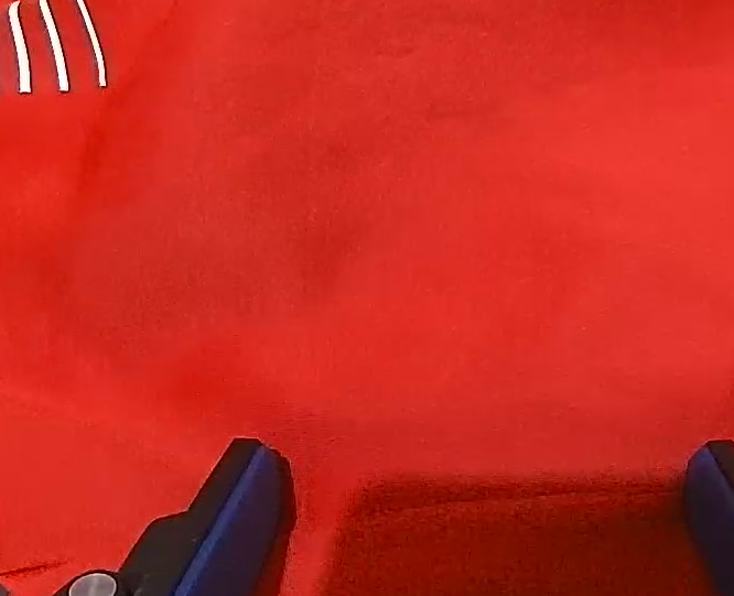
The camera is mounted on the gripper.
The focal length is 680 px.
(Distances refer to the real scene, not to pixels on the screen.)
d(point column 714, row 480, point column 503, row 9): 95 millimetres
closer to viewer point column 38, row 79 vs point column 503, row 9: point column 503, row 9
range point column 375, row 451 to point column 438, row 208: 43 millimetres
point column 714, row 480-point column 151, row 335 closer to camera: point column 714, row 480
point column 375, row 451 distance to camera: 110 millimetres
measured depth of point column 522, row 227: 117 millimetres
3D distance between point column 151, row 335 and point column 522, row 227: 70 millimetres
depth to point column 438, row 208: 119 millimetres
